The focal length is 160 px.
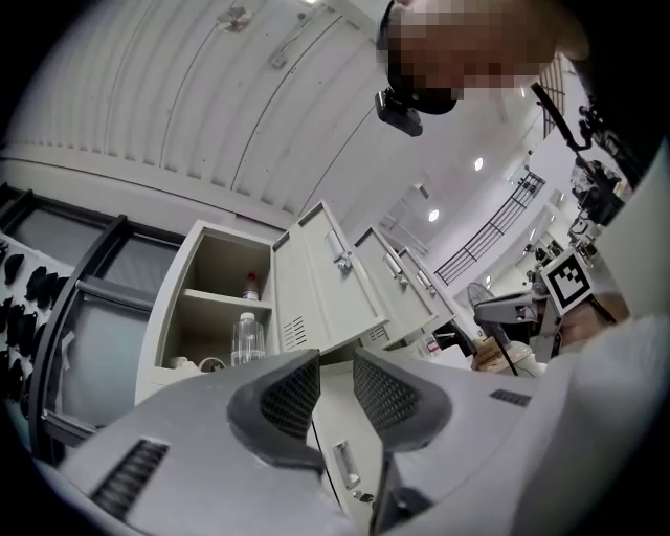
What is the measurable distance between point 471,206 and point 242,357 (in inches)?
318.45

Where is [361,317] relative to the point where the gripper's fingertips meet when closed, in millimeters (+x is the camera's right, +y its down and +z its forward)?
(37, 31, 155)

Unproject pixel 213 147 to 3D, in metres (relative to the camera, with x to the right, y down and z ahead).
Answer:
(-0.998, -0.996, 0.899)

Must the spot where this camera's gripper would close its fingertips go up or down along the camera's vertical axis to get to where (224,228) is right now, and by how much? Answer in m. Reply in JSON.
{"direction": "up", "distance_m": 0.192}

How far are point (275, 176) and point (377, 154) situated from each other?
101.3 cm

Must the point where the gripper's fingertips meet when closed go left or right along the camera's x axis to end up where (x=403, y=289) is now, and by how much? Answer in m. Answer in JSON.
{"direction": "right", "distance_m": 0.199}

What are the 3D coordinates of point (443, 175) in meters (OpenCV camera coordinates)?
(3.516, -3.065, 4.125)

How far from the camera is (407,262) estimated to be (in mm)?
770

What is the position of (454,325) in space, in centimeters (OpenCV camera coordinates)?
(164.0, 77.2, 180.6)

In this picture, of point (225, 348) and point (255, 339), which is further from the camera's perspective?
point (225, 348)

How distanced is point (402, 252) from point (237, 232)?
76.5cm

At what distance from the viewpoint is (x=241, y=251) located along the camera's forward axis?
20.96 inches

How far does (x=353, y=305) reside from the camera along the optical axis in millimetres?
286

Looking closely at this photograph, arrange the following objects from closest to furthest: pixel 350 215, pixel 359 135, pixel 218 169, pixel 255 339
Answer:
pixel 255 339 → pixel 218 169 → pixel 359 135 → pixel 350 215

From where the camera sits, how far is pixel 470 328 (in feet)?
15.31

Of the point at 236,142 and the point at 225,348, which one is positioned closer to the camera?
the point at 225,348

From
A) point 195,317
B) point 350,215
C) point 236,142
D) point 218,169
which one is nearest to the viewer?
point 195,317

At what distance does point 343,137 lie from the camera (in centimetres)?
117.5

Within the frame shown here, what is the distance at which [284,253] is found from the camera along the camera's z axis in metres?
0.51

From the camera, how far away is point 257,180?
1250 millimetres

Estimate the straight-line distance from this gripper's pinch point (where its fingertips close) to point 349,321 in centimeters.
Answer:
17.2

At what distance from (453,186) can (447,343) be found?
557.4 centimetres

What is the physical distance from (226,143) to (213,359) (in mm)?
1497

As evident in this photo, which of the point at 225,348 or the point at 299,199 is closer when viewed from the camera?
the point at 225,348

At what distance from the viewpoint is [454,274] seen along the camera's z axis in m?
5.61

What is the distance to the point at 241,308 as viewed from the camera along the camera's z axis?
40.8cm

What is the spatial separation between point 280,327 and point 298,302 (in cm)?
8.6
